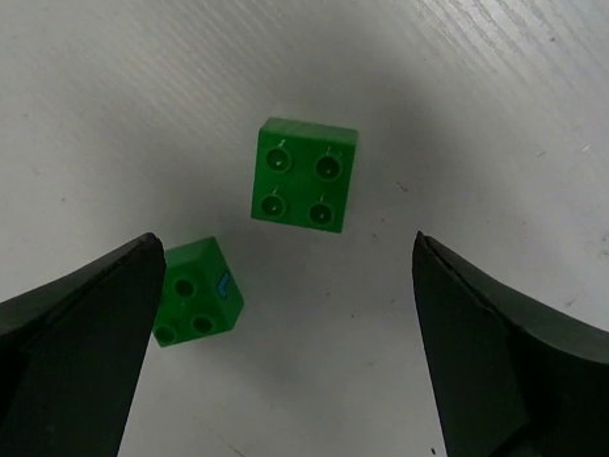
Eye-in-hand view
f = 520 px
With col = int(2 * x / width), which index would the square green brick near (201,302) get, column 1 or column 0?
column 0
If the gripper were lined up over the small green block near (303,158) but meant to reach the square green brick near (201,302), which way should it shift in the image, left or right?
left
